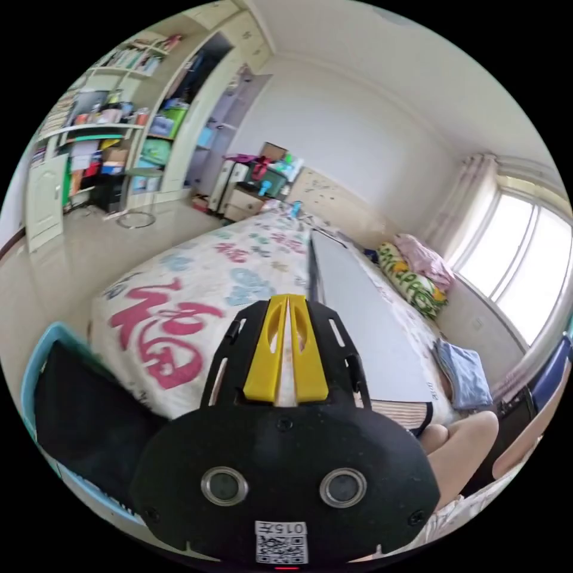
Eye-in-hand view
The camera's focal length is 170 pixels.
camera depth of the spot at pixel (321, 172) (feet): 6.9
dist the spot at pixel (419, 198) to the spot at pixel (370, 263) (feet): 5.1
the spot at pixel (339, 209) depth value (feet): 7.6
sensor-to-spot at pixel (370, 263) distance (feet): 6.3
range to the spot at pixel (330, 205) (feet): 7.5
